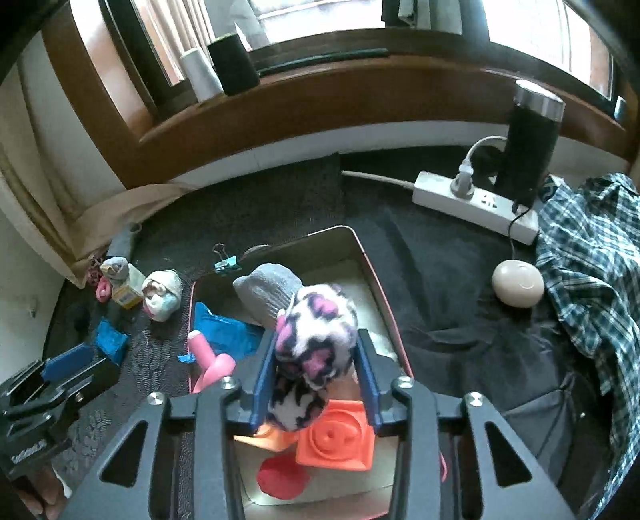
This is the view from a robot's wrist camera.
After a horizontal mirror of the image, is the binder clip at [226, 262] found to the left or right of the power strip at [475, 204]?
Answer:
right
Dragging the mouse pointer from the binder clip at [226, 262] to the power strip at [475, 204] in this image, which way would it move, right or left?
Answer:
right
If someone pokes the right side of the orange block at [335, 440] from the camera's perspective, does it slide farther or closer with respect to the blue packet at [224, 336]?
Answer:
closer
